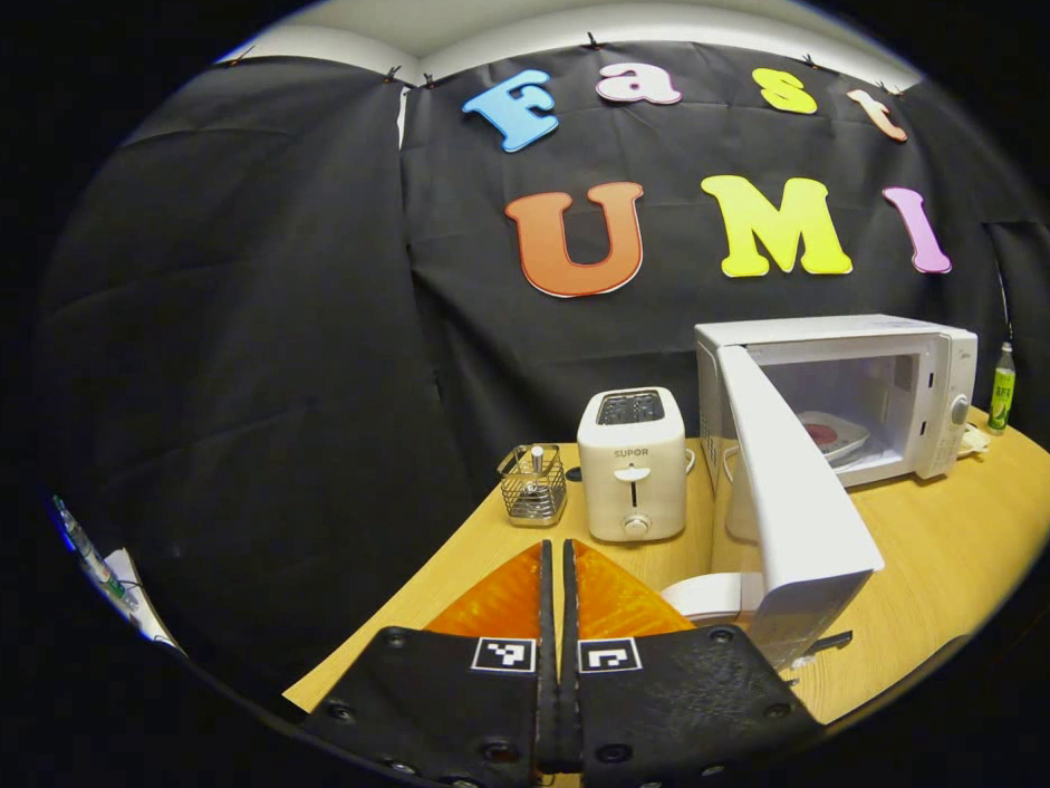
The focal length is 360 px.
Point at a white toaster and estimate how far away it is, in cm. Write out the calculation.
Location: (629, 432)
Opposite edges: (582, 470), (686, 460)
Span in the image = √((686 − 582)² + (470 − 460)²) = 104 px
True span ≈ 11.2 cm
Distance from the camera = focal length × true span / span in the image = 360 × 11.2 / 104 = 38.8 cm
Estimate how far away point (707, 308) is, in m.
0.701
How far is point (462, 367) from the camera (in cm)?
77.3
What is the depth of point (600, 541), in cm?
39.9
